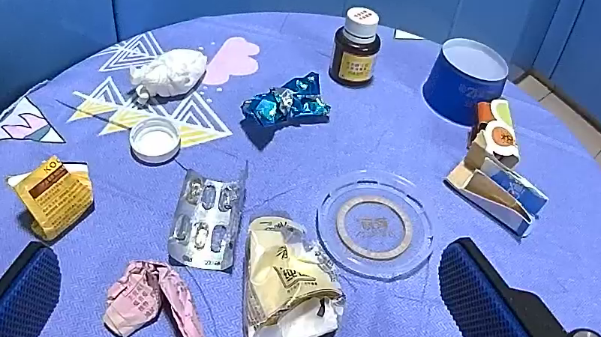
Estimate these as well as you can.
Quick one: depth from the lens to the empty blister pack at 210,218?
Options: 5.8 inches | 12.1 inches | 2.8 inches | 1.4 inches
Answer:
12.1 inches
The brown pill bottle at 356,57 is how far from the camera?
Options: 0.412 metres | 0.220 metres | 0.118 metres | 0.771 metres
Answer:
0.412 metres
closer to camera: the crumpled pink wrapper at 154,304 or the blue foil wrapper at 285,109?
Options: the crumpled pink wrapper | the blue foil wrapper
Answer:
the crumpled pink wrapper
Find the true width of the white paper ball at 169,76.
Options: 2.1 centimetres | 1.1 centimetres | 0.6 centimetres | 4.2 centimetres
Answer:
4.2 centimetres
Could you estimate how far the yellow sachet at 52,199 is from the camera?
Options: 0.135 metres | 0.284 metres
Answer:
0.284 metres
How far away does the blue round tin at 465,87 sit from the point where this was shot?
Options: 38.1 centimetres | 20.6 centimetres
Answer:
38.1 centimetres
